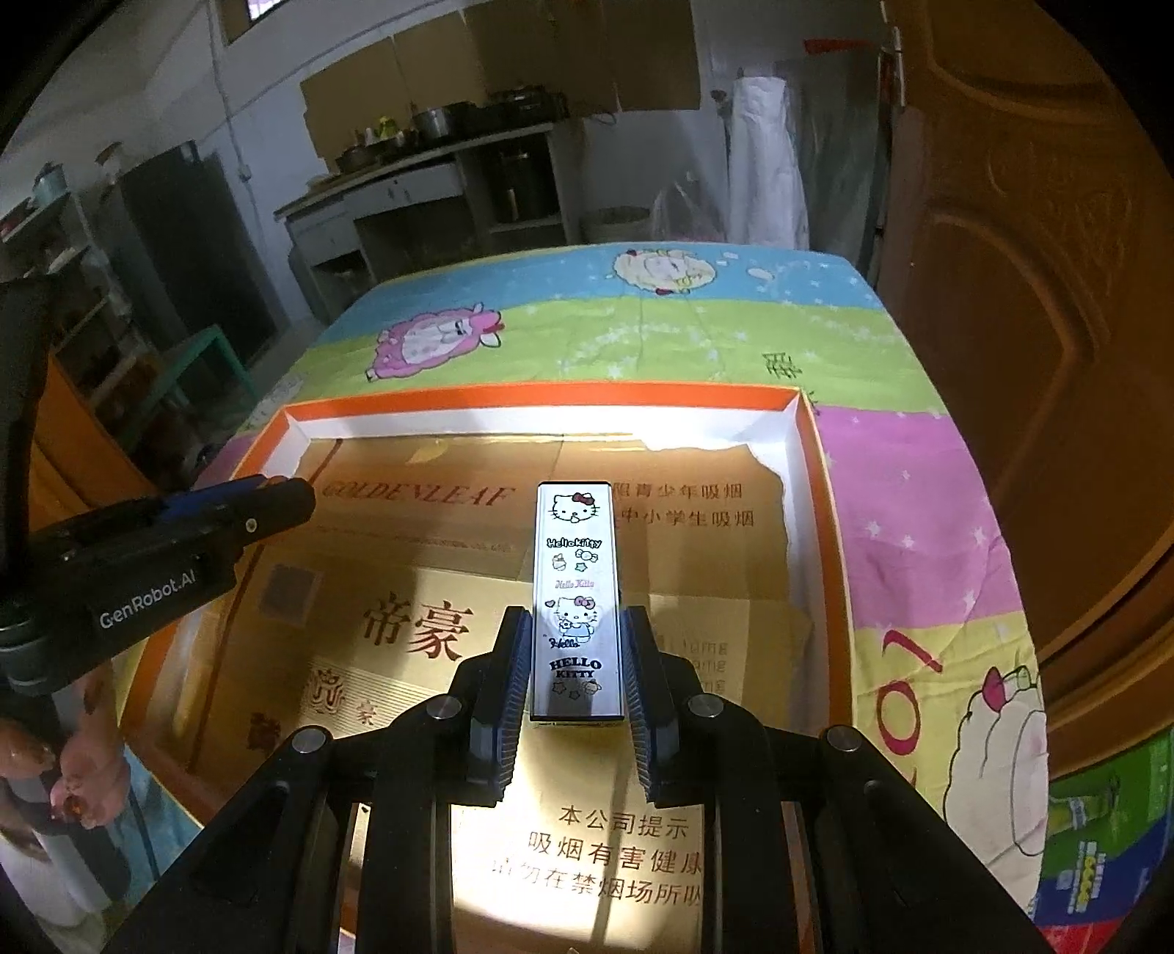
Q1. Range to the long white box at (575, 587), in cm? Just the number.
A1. 13.1

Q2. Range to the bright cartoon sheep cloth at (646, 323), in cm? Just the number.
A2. 29.0

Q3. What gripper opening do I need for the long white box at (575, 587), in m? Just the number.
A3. 0.025

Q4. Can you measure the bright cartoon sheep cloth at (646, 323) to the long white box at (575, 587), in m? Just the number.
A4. 0.222

